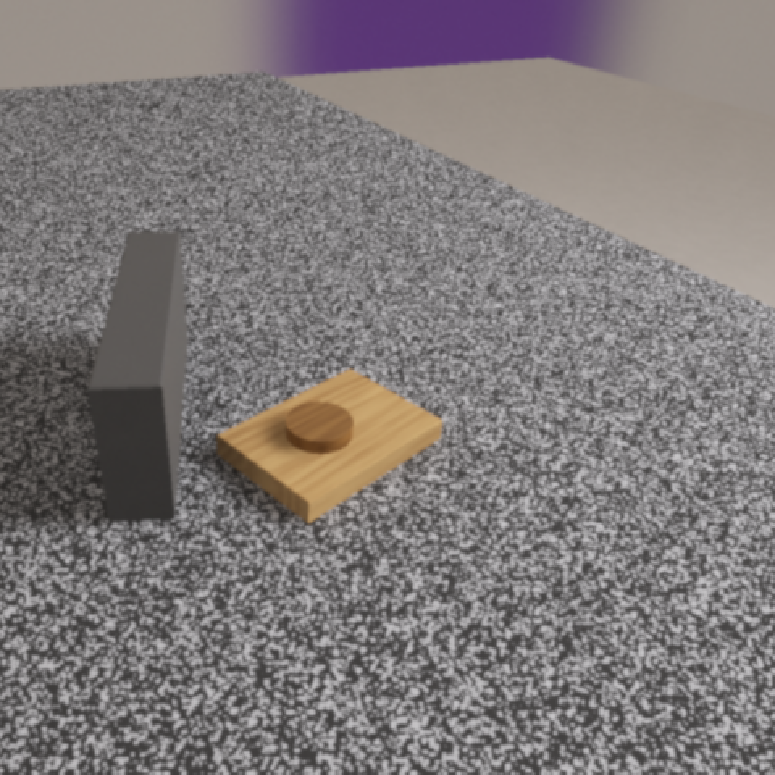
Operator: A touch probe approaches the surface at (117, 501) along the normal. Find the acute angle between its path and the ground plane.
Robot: 0 degrees
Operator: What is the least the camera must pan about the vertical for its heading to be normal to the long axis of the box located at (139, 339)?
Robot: 79 degrees
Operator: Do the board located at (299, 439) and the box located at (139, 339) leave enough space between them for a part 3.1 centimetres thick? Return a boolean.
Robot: false
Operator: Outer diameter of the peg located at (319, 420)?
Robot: 2.9 centimetres
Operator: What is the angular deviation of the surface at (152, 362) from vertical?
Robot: 90 degrees
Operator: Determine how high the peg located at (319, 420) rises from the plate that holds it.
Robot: 0.7 centimetres
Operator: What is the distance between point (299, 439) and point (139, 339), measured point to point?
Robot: 7.8 centimetres
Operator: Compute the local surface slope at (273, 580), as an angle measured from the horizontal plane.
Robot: 0 degrees
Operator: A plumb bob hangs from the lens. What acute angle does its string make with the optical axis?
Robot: 57 degrees
